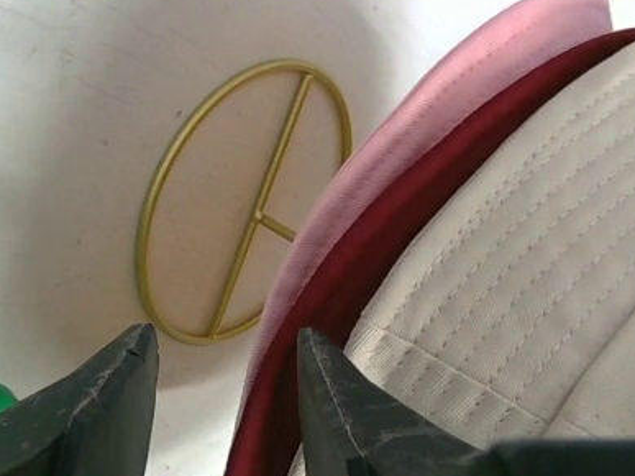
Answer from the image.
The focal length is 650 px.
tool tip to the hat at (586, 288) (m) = 0.09
